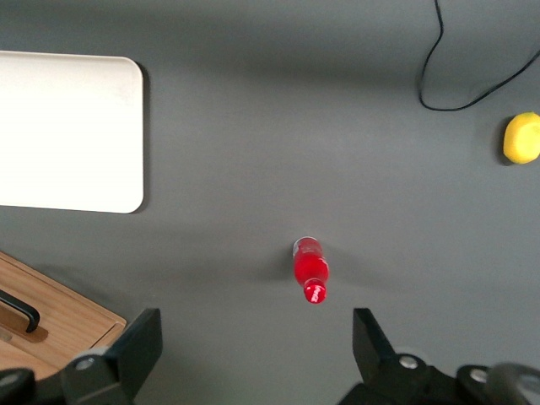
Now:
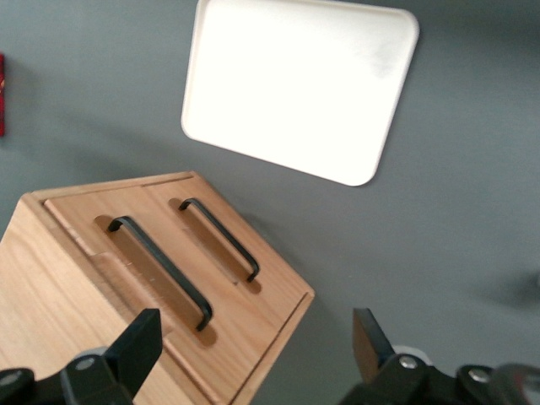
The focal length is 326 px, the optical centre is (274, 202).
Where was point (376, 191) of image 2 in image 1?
[152, 212]
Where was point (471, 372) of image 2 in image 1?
on the gripper
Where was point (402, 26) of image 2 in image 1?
[130, 69]
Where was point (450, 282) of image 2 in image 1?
[234, 274]
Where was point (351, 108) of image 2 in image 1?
[108, 144]
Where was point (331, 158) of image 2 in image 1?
[104, 192]
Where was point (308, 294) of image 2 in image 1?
[117, 324]
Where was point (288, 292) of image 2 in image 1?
[89, 329]
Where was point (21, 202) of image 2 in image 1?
out of view
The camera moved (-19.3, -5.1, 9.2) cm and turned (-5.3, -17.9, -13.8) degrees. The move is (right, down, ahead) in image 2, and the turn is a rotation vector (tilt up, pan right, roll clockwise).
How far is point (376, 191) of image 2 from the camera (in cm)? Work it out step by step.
In image 1: (152, 212)
Lens distortion: small
Without the rotation = (152, 212) rotated by (5.3, 17.9, 13.8) degrees = (263, 166)
Disparity in x = 263 - 376 = -113 px
Pixels from centre = 263 - 274 = -11 px
Depth = (focal length · move right - pixels from centre · move ahead) / disparity = (326 · (-19.3) - (-11) · 9.2) / (-113) = (-6291.8 - (-101.2)) / (-113) = -6190.6 / (-113) = 54.8 cm
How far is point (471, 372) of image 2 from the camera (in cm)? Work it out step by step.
In image 1: it moves with the camera, so can't triangulate
Depth by eye ≈ 9.0 cm
